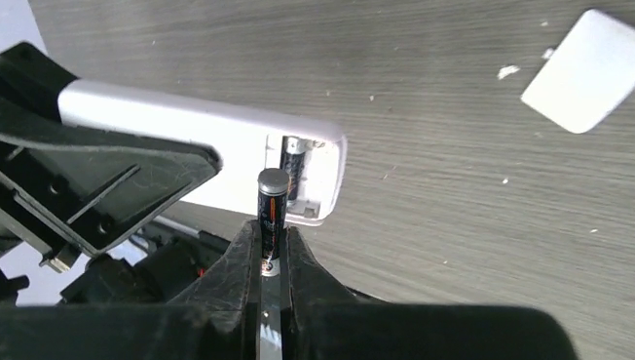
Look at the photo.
what depth is the surface at <351, 231> at
Answer:
0.34m.
what depth is the surface at <143, 153> at
Answer:
0.18m.
what depth is the surface at <61, 148> at
Answer:
0.17m.
what depth is the surface at <346, 304> at
Answer:
0.04m.
